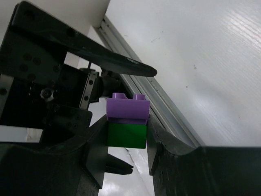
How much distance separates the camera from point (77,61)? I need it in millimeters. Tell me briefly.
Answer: The depth of point (77,61) is 704 mm.
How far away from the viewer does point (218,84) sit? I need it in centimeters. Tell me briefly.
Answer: From the viewpoint of this photo, point (218,84) is 26.7 cm away.
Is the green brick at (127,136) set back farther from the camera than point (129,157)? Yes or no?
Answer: no
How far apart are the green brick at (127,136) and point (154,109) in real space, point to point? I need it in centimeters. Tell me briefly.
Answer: A string stretched from the green brick at (127,136) to point (154,109) would measure 26.4 cm.
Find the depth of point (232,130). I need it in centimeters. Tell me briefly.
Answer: Point (232,130) sits 25.1 cm from the camera.
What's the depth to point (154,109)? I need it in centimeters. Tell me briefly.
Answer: Point (154,109) appears at a camera distance of 38.3 cm.
